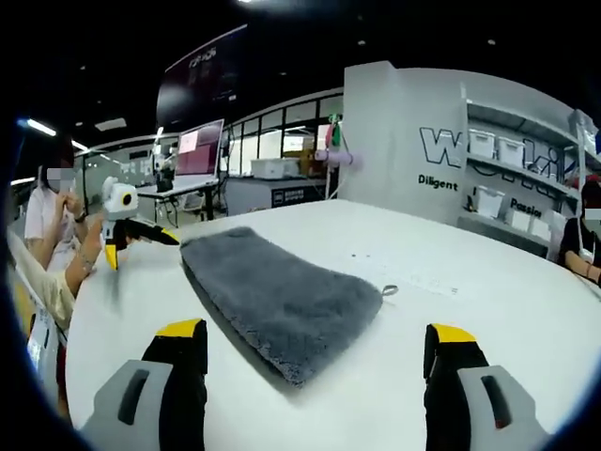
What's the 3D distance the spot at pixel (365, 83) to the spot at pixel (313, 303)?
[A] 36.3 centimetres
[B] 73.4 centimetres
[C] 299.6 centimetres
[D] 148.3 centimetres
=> [C]
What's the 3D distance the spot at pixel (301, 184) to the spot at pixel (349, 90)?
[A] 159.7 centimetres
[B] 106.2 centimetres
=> [A]
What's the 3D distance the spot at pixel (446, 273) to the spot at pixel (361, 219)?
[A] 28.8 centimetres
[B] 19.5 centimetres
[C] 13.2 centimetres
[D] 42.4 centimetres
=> [D]
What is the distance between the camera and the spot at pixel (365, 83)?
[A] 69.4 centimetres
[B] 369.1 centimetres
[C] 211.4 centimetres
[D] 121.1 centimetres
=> [C]
